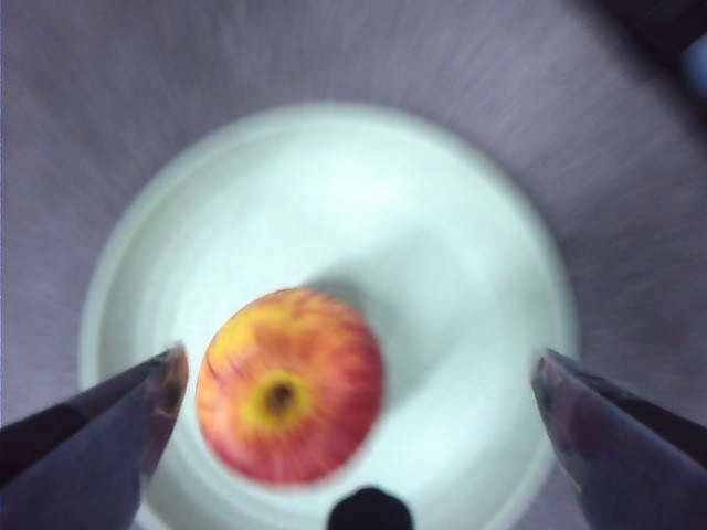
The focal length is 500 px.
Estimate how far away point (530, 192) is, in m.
0.234
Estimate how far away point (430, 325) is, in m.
0.222
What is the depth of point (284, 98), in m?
0.234
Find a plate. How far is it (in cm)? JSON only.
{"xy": [361, 203], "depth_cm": 22.3}
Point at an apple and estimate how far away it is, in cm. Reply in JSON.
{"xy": [291, 383], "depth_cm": 15.5}
